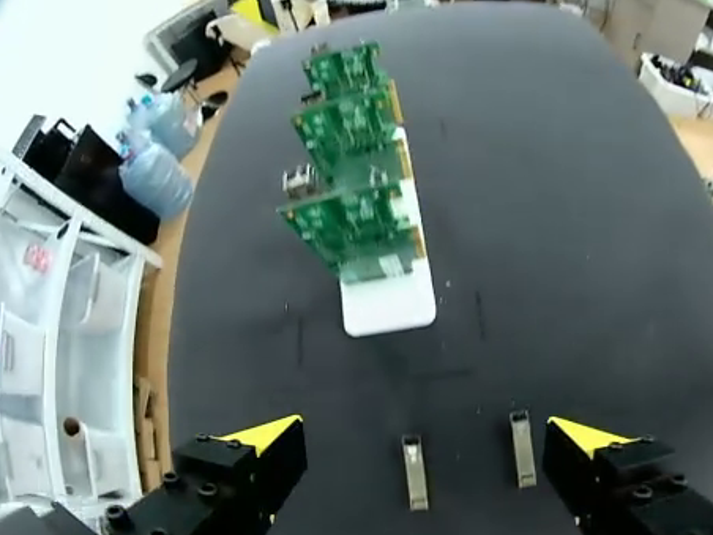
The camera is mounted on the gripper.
Prompt: More than 10 centimeters between the camera and the spot at <631, 333>? (yes/no)
Response: Yes.

Prompt: Note to self: check how much farther the spot at <174, 237> is from the camera than the spot at <350, 303>.
Response: 123.4 centimeters.

Prompt: Need to know if the spot at <582, 65> is further from the camera than the spot at <499, 527>. (yes/no)
Response: Yes.

Prompt: Which is farther out, the spot at <190, 250> or the spot at <390, 474>?
Response: The spot at <190, 250>.

